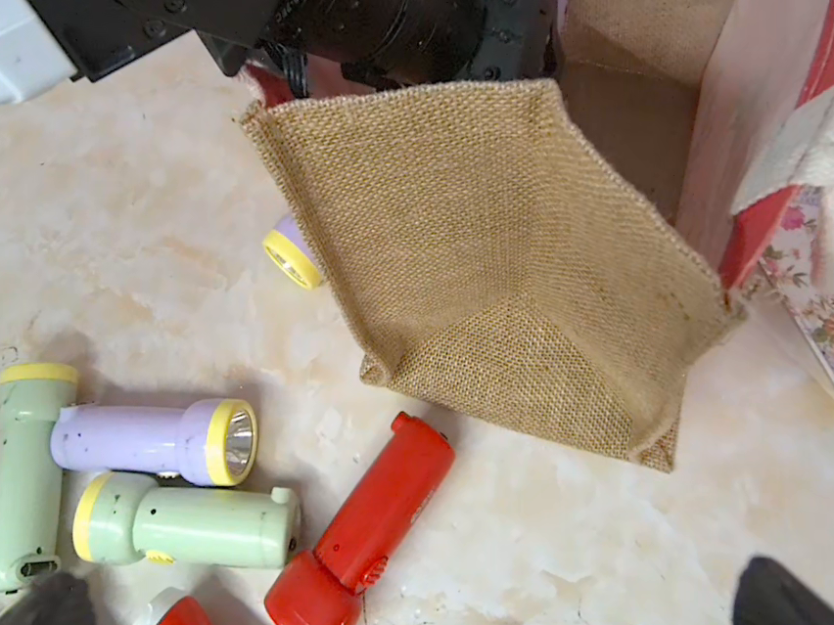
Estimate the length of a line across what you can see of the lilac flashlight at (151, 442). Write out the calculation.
Physical size ≈ 12.4 cm
Edge pixels: (51, 442), (256, 442)
Size in pixels = 256 - 51 = 205 px
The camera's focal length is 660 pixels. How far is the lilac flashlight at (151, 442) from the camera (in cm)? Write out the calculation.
Depth = focal length * physical size / size in pixels = 660 * 12.4 / 205 = 39.9 cm
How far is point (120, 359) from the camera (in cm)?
45.3
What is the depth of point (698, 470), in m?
0.369
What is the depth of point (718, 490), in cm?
36.3
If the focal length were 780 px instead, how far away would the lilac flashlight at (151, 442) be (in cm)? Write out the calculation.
Depth = focal length * physical size / size in pixels = 780 * 12.4 / 205 = 47.2 cm
